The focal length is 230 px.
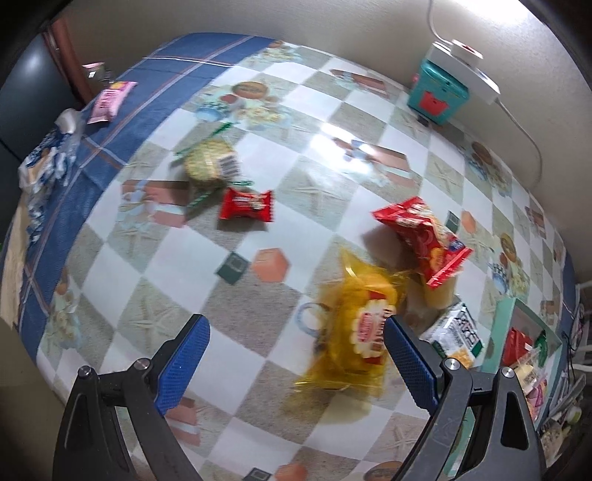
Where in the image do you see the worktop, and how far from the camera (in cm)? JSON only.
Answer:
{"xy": [229, 307], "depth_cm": 17.6}

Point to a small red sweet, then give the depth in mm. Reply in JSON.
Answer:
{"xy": [246, 204], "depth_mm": 184}

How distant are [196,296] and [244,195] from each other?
9.4 cm

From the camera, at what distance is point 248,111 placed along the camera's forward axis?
231 mm

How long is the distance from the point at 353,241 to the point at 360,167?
85mm

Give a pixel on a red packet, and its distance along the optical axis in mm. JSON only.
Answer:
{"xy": [422, 237], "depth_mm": 160}

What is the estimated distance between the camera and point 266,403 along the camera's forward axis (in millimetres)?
157

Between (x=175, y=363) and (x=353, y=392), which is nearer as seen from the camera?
(x=175, y=363)

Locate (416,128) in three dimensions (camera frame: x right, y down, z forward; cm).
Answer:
(17.4, -18.1, 25.7)

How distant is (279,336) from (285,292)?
0.036 metres

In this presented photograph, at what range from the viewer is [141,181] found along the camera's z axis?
196mm

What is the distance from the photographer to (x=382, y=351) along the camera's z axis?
14.1 cm

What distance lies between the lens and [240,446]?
14.2 centimetres

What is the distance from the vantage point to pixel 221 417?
14.9cm

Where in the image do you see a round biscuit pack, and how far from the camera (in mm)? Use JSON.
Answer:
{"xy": [209, 161], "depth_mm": 185}

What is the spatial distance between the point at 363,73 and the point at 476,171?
0.245 metres

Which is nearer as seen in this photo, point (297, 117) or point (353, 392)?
point (353, 392)

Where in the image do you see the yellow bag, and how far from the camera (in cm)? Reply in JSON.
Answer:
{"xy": [361, 333], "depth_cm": 14.1}

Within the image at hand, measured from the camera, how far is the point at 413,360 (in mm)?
78

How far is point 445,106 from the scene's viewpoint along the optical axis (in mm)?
228

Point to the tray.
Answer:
(503, 326)

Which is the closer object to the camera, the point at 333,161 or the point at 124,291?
the point at 124,291

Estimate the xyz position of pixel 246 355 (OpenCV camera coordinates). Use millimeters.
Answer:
(-39, 81, 167)
